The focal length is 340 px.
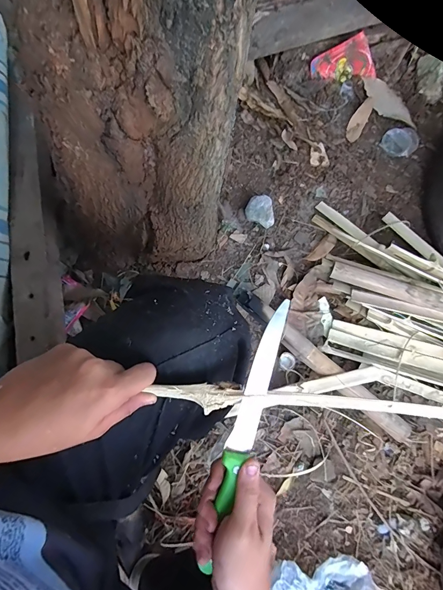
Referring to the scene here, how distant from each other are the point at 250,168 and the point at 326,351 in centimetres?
51.7

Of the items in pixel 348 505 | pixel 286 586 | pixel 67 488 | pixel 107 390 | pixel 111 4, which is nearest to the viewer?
pixel 107 390

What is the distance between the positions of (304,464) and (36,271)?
662mm

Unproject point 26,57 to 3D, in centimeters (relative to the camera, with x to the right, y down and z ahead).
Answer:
(-20.1, -24.5, 35.0)

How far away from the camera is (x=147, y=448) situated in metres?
0.35

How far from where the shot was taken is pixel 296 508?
708 millimetres

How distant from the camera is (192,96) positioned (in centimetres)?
40.7

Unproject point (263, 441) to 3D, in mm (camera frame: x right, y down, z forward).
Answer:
(91, 320, 730)

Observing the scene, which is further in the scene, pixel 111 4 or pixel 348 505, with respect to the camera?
pixel 348 505

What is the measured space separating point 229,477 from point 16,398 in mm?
187

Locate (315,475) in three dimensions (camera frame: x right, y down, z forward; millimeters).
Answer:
(197, 379, 703)

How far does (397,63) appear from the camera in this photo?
3.178 feet

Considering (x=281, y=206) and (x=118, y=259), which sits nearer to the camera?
(x=118, y=259)

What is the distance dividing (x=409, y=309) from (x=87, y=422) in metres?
0.71

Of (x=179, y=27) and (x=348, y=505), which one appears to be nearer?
(x=179, y=27)

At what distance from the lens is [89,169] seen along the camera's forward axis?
1.584ft

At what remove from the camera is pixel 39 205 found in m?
0.62

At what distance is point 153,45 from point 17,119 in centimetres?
40.5

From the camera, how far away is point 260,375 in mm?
292

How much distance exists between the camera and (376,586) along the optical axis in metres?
0.64

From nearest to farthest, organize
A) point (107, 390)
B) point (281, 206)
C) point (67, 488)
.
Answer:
point (107, 390)
point (67, 488)
point (281, 206)

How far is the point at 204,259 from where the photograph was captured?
0.82 m

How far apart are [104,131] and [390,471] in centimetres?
82.1
